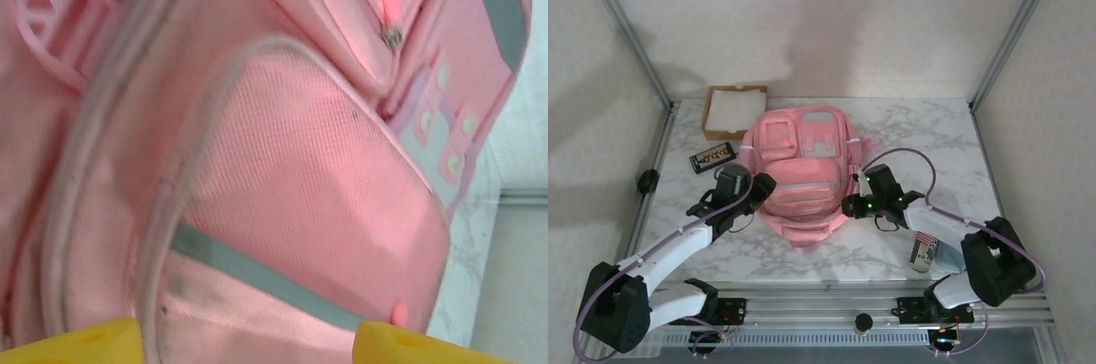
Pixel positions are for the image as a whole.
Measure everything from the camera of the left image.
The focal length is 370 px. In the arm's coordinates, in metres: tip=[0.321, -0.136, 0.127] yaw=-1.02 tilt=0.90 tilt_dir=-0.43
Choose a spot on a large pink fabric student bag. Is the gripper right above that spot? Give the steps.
Large pink fabric student bag: at (303, 189)
Where the gripper would land: (167, 308)
Error right in the picture ≈ 0.064 m
Error up in the picture ≈ 0.041 m
Picture right, in the arm's axes = (cos(yaw), sin(yaw)) = (cos(-1.02), sin(-1.02)) = (0.523, -0.852)
Picture up, in the arm's axes = (-sin(yaw), cos(yaw)) = (0.852, 0.523)
Move = error right * picture right + error up * picture up = 0.064 * (0.523, -0.852) + 0.041 * (0.852, 0.523) = (0.068, -0.033) m
New position = tip + move = (0.321, -0.136) + (0.068, -0.033) = (0.389, -0.169) m
Distance to move = sqrt(0.068^2 + (-0.033)^2) = 0.076 m
Lined up (within 0.02 m)? 0.076 >= 0.02, so no
